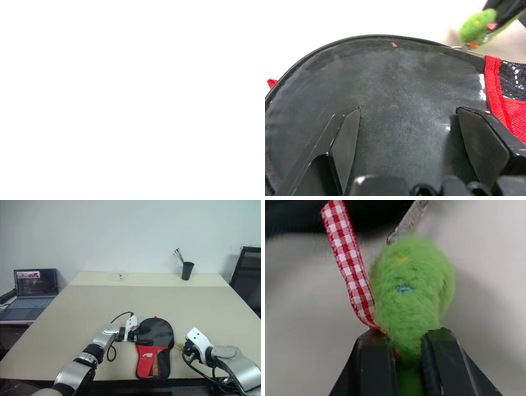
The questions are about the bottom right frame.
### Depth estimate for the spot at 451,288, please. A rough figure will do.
10 centimetres

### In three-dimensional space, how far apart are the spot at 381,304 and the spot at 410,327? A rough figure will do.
1 centimetre

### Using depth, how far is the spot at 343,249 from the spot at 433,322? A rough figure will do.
3 centimetres

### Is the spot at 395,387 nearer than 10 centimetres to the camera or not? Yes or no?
yes

